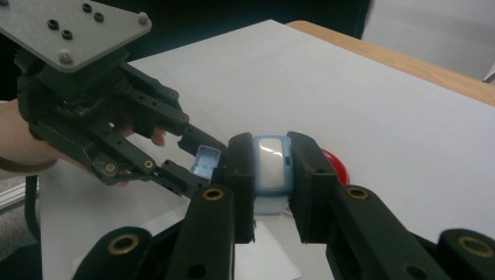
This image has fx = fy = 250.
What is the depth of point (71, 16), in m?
0.128
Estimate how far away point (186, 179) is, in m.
0.168
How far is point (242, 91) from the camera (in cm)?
37.8
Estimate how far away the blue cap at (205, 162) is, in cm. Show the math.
Actual size ≈ 2.4 cm
Edge pixels: (200, 177), (211, 147)
Size in the image = √((211 - 200)² + (177 - 147)²) = 32 px
Depth = focal length · actual size / size in the image = 250 · 2.4 / 32 = 18.8 cm
